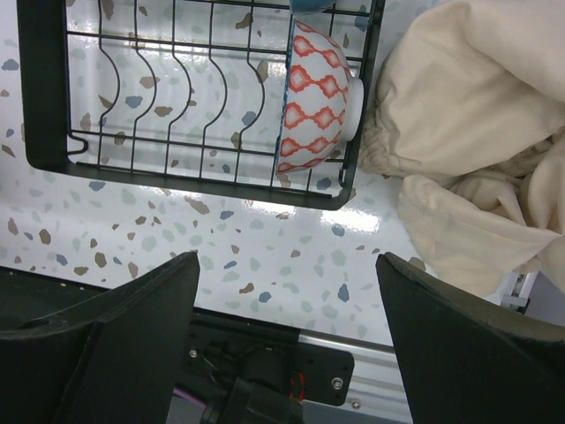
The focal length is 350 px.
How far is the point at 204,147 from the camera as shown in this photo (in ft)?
1.151

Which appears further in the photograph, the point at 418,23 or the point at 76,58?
the point at 76,58

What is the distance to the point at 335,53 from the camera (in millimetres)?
236

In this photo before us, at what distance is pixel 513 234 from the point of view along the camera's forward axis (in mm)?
232

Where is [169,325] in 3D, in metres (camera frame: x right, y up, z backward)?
(-0.040, -0.036, -0.115)

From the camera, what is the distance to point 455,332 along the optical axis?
7.9cm

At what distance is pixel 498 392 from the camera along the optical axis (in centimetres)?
6.3

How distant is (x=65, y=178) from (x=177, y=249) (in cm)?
14.6

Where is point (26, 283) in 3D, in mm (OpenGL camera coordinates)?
(-321, -81, -419)

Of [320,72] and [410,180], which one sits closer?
[320,72]

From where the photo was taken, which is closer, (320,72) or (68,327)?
(68,327)

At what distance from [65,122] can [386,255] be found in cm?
34.5

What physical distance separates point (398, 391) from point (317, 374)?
0.099m

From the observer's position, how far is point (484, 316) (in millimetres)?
79

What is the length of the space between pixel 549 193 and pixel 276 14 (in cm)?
27.2

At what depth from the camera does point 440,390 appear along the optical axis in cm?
8.7

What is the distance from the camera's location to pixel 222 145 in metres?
0.356

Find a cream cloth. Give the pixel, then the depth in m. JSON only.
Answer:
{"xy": [459, 132], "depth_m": 0.269}
